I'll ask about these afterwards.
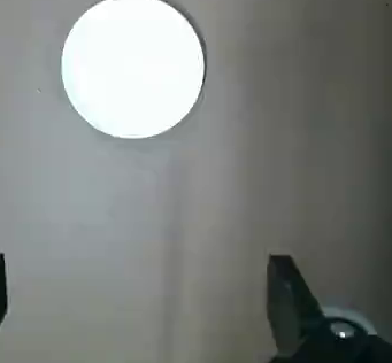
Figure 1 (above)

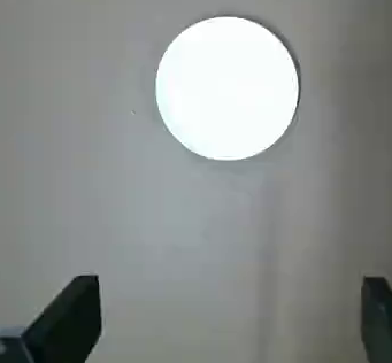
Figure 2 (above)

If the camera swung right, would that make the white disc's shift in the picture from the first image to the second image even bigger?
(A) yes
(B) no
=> B
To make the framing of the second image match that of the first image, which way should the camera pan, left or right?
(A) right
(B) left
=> A
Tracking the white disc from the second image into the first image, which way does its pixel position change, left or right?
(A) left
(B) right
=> A
